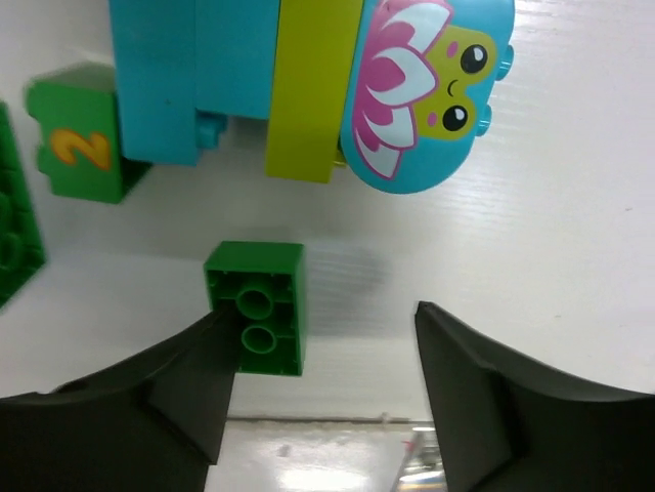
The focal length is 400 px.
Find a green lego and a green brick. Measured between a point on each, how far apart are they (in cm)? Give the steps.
Green lego: pixel (260, 276), depth ≈ 14.0 cm
Green brick: pixel (22, 248), depth ≈ 14.5 cm
Offset across the image ≈ 8.8 cm
Depth offset = 14.5 - 14.0 = 0.5 cm
Distance = sqrt(offset across the image^2 + depth offset^2) = sqrt(8.8^2 + 0.5^2) = 8.8 cm
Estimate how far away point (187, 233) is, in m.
0.156
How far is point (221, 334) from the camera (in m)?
0.121
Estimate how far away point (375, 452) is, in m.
0.237
